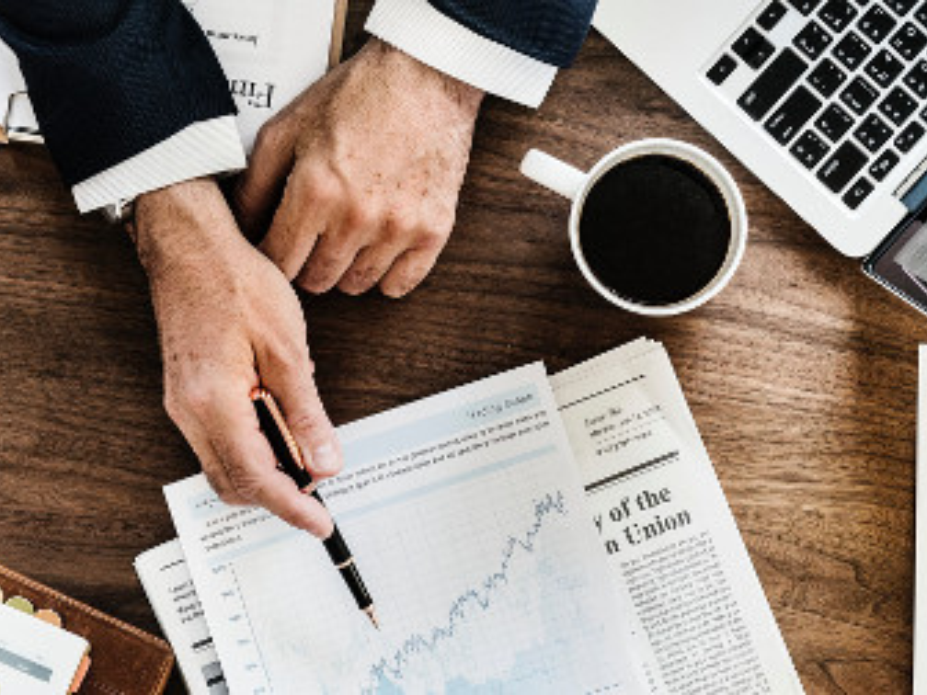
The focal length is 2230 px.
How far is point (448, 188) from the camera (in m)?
1.049
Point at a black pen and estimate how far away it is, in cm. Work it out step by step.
Pixel: (304, 481)
Endpoints: (257, 395), (376, 627)
Span in pixels = sqrt((376 - 257)**2 + (627 - 395)**2) = 261 px
Actual span ~ 12.0 cm
Depth = focal length * actual span / span in pixels = 2230 * 12.0 / 261 = 102.5 cm
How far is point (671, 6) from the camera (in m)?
1.046
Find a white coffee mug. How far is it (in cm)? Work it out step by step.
Pixel: (624, 153)
Endpoints: (525, 158), (740, 255)
Span in pixels = sqrt((740 - 525)**2 + (255 - 158)**2) = 236 px
Actual span ~ 10.8 cm
Depth = focal length * actual span / span in pixels = 2230 * 10.8 / 236 = 102.1 cm
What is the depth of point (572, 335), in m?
1.068
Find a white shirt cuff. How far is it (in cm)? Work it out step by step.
Pixel: (166, 164)
Endpoints: (73, 197), (238, 136)
Span in pixels = sqrt((238 - 73)**2 + (197 - 136)**2) = 176 px
Actual span ~ 8.2 cm
Depth = focal length * actual span / span in pixels = 2230 * 8.2 / 176 = 103.9 cm
